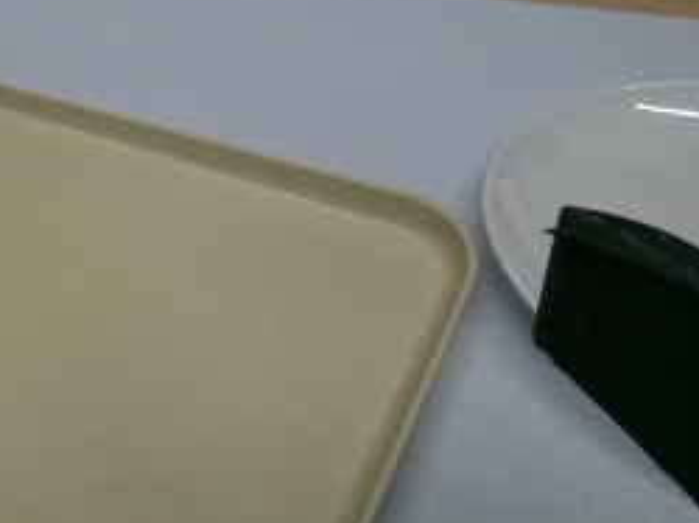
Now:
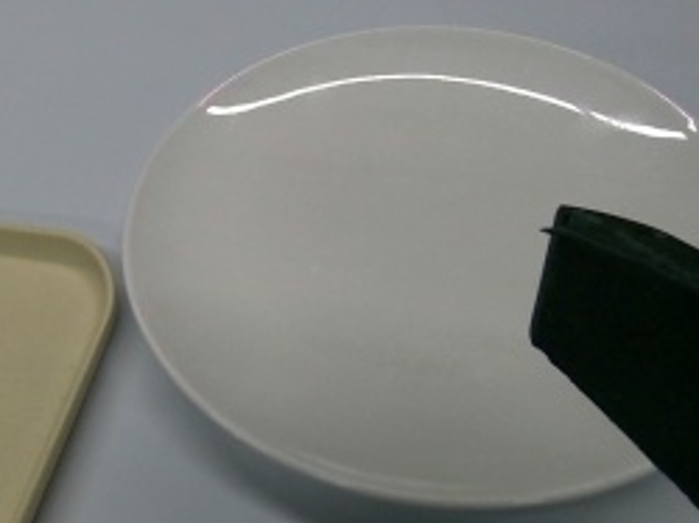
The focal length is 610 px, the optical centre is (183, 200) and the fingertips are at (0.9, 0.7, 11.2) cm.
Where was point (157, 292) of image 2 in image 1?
[531, 270]
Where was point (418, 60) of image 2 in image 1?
out of view
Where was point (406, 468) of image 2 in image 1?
out of view
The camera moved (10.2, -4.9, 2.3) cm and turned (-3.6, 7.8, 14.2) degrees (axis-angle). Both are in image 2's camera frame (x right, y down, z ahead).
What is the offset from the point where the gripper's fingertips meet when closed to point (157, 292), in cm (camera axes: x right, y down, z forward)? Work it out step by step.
Same point in image 1: (531, 270)
Lens distortion: small
Corrected for the turn = (531, 270) rotated by (3.6, -7.8, -14.2) degrees = (430, 157)
Parallax in x = 430 − 157 = 273 px
Pixels from centre = 430 − 183 = 247 px
Depth = (focal length × move right − pixels from centre × move ahead) / parallax = (610 × 10.2 − 247 × 2.3) / 273 = (6222 − 568.1) / 273 = 5653.9 / 273 = 20.7 cm
Right of the camera = (x − centre x) × depth / focal length = (157 − 183) × 20.7 / 610 = -0.9 cm
Down from the camera = (y − centre y) × depth / focal length = (292 − 200) × 20.7 / 610 = 3.1 cm
Offset = (right, down, depth) − fingertips = (-0.9, 3.1, 20.7) − (0.9, 0.7, 11.2) = (-1.8, 2.4, 9.5) cm
Would the fingertips close on that exact spot? no
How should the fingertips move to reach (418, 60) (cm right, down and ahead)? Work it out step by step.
Same point in image 1: out of view, so can't triangulate
Estimated depth ≈ 26.7 cm
Right of the camera = (x − centre x) × depth / focal length = (418 − 183) × 26.7 / 610 = 10.3 cm
Down from the camera = (y − centre y) × depth / focal length = (60 − 200) × 26.7 / 610 = -6.1 cm
Offset = (right, down, depth) − fingertips = (10.3, -6.1, 26.7) − (0.9, 0.7, 11.2) = (9.4, -6.8, 15.5) cm
Would the fingertips close on that exact spot? no
